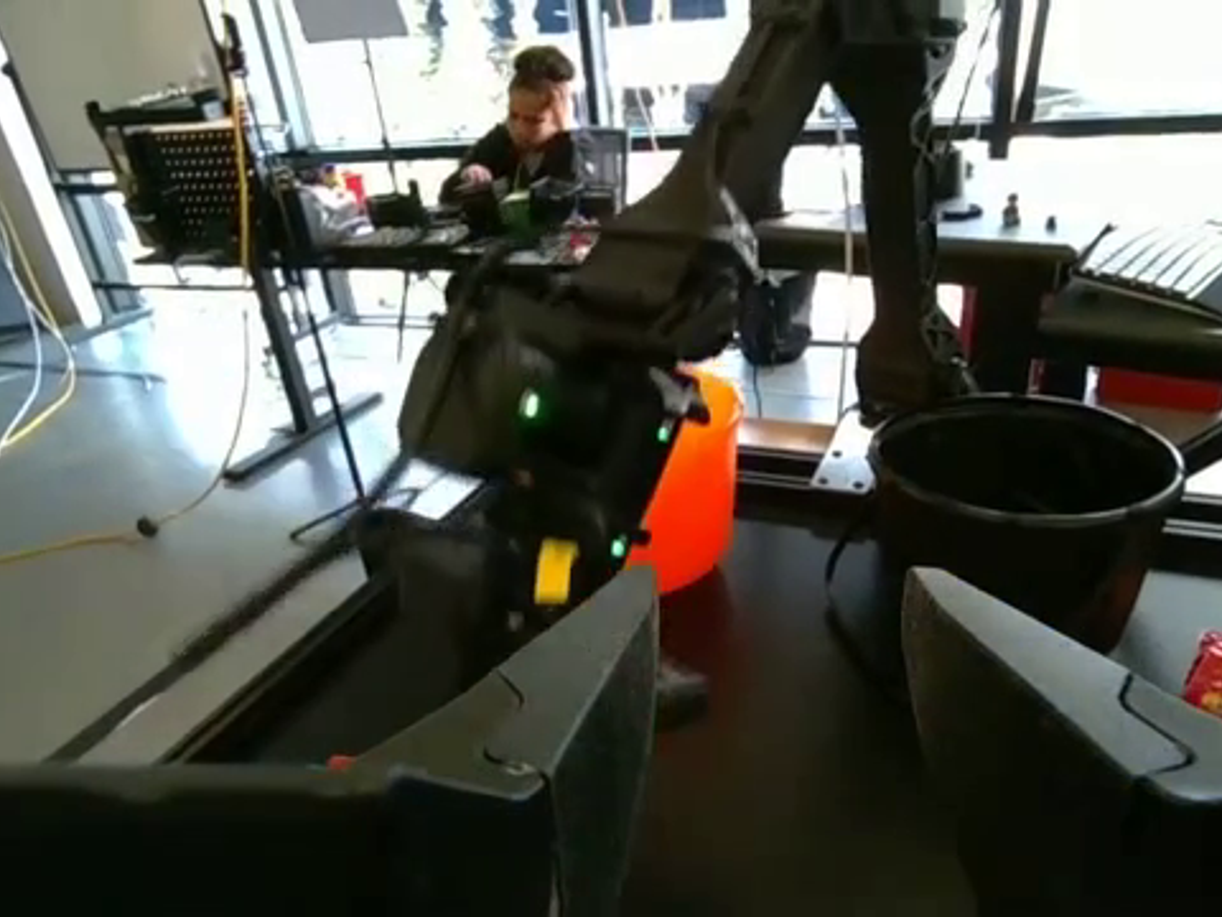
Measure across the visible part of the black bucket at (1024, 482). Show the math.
Physical size ≈ 18.0 cm
Edges: (878, 434), (1152, 551)
Apparent size = √((1152 − 878)² + (551 − 434)²) = 298 px
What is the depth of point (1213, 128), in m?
2.742
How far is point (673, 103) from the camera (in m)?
3.215
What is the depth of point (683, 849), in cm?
42.4
